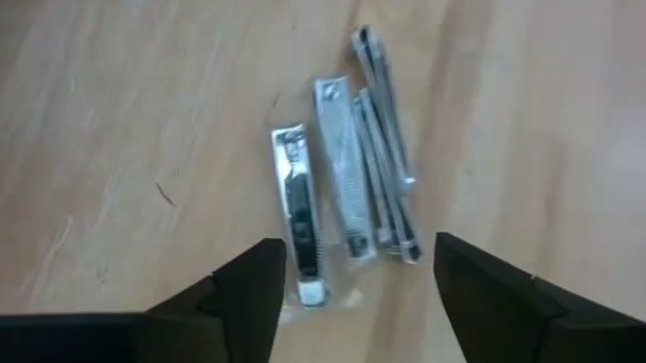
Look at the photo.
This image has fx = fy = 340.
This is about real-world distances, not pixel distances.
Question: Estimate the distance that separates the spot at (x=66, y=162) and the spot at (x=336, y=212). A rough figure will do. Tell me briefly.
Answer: Close to 119 millimetres.

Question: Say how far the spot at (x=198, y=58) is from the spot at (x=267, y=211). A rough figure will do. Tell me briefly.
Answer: Somewhere around 80 millimetres.

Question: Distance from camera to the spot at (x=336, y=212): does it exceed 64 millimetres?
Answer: Yes.

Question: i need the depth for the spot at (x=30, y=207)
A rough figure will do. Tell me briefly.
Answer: Somewhere near 143 millimetres.

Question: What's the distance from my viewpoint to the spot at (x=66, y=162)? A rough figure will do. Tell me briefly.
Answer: It's roughly 148 millimetres from the lens.

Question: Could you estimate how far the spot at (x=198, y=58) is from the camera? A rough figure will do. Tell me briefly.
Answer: The depth is 164 millimetres.

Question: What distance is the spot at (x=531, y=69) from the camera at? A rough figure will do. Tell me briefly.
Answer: Its depth is about 182 millimetres.

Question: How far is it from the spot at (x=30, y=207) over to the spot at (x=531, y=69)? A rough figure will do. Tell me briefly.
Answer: The distance is about 248 millimetres.

